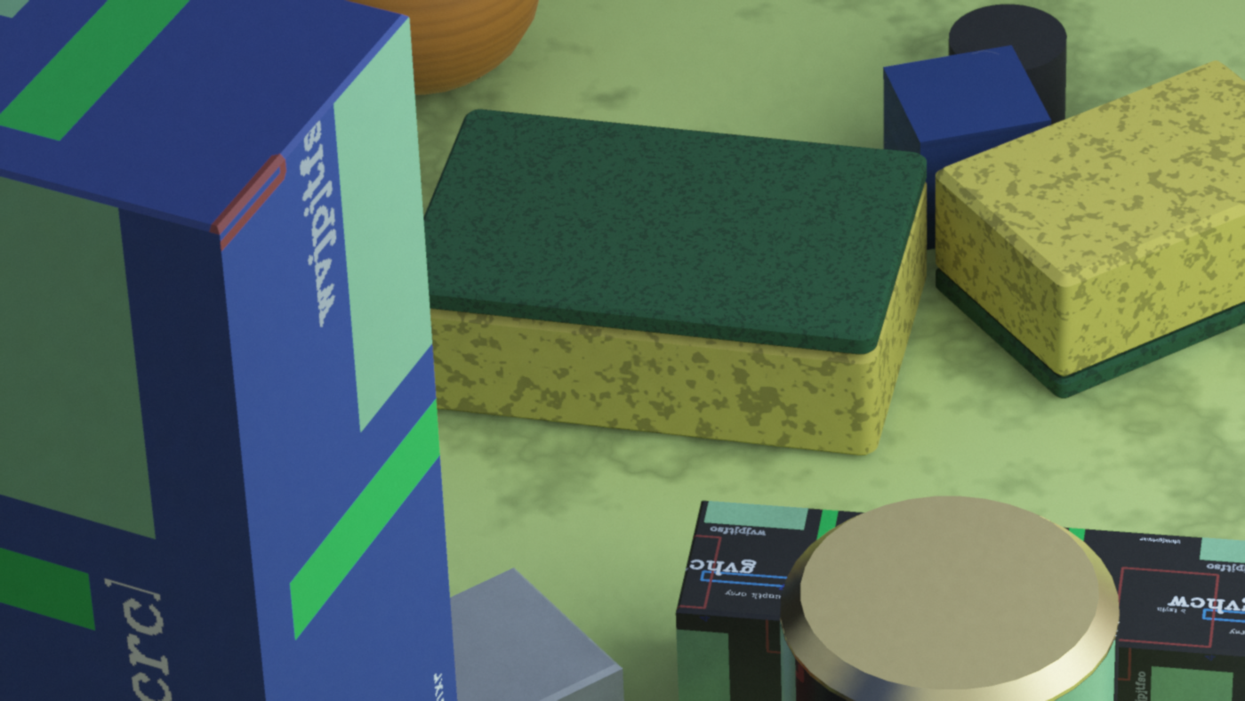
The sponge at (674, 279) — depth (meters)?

1.29

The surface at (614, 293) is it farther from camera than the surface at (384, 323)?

Yes.

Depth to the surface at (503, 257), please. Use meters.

1.30

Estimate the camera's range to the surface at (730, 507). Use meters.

1.22

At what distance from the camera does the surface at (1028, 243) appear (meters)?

1.30

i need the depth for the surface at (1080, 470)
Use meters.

1.29

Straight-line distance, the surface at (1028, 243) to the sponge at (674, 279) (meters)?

0.08

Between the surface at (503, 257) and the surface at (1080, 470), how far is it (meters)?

0.14

